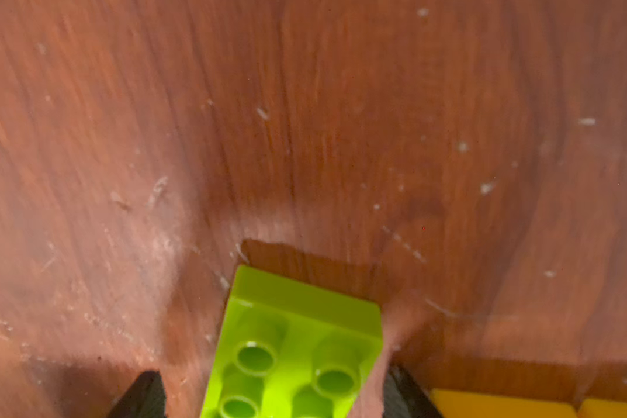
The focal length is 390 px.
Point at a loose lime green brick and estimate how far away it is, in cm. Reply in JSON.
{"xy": [291, 391], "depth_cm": 8.3}
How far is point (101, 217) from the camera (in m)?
0.08
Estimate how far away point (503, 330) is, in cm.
8.4
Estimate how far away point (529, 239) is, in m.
0.07
